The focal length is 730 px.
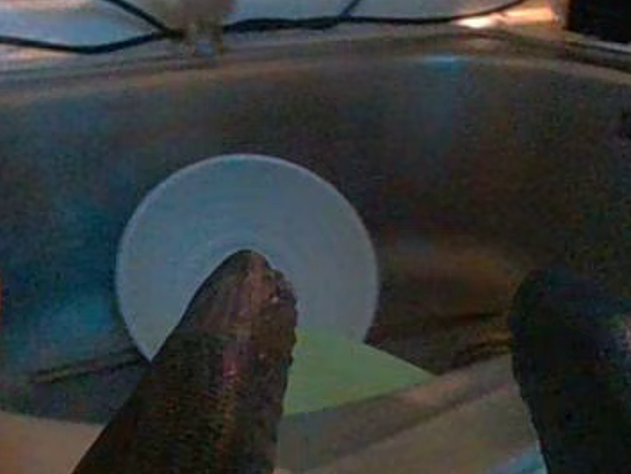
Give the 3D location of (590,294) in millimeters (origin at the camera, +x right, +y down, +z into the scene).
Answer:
(32, 7, 83)

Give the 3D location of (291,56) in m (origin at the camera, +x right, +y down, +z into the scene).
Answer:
(-0.020, -0.138, 0.552)

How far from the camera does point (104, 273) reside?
0.502 m

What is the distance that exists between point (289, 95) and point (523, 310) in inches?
18.40

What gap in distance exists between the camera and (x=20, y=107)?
1.461 feet

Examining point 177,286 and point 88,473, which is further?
point 177,286

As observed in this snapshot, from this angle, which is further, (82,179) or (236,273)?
(82,179)

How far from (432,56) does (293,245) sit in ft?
0.657

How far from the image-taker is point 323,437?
0.143 metres

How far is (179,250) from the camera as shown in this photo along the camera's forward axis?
0.487 metres

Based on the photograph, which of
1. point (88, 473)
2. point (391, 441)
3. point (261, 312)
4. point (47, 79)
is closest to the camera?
point (88, 473)

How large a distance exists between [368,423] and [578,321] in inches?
3.03

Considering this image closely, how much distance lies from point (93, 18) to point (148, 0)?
42 mm

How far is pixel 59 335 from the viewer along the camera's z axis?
0.478 meters

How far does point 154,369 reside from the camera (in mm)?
75

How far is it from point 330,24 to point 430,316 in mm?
276

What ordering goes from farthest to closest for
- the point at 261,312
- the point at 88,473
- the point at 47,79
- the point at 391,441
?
the point at 47,79, the point at 391,441, the point at 261,312, the point at 88,473

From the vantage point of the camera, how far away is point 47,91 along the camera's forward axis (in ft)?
1.502

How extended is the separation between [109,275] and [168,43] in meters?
0.179

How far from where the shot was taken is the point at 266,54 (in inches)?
21.61

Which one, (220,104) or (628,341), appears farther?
(220,104)

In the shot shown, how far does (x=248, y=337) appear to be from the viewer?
3.17 inches

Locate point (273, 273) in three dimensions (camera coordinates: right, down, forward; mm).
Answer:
(-6, 5, 100)
